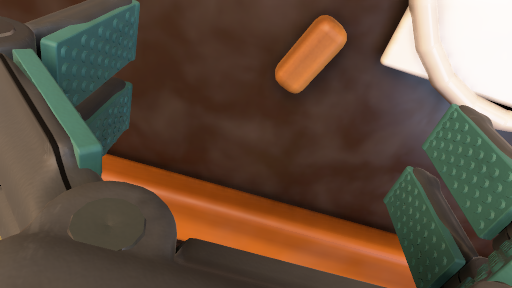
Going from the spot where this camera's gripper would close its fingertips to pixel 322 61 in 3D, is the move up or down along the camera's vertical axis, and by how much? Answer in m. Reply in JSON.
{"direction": "up", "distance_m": 0.043}

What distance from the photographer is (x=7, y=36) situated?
66 millimetres

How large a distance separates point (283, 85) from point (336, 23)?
0.05 m

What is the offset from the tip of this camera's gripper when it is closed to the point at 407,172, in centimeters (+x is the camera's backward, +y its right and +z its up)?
(-0.6, 5.2, -2.3)

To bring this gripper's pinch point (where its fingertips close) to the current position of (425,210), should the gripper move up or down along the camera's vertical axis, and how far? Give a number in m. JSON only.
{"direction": "down", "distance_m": 0.035}

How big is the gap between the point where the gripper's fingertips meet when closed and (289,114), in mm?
143

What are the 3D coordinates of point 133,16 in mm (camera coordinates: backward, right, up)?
(-107, -39, 41)

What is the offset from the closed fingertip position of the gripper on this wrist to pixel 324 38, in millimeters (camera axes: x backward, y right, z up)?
(-82, 34, 55)

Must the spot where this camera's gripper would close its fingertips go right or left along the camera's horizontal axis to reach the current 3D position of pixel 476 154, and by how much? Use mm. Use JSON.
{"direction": "right", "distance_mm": 58}

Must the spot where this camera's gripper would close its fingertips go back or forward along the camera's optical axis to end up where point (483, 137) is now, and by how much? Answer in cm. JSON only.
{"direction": "back", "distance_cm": 2.7}

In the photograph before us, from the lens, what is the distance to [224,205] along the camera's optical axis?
29.2 centimetres

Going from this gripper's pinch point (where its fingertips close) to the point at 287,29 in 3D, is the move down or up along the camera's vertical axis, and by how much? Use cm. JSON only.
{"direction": "up", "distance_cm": 6.8}

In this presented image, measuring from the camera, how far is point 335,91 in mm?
255

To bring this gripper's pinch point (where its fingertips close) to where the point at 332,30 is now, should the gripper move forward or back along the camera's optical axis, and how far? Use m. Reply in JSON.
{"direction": "forward", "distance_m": 0.080}

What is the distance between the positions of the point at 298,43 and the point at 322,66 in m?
0.02

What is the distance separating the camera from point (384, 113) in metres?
0.26

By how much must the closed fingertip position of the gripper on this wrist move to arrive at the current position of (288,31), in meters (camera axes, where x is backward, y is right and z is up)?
(-0.105, 0.013, 0.067)

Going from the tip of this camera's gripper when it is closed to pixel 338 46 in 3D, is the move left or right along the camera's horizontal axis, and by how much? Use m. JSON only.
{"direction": "right", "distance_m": 0.043}

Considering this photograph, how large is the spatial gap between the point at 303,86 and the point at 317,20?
4.3 centimetres

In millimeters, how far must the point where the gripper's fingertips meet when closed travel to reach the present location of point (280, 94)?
135
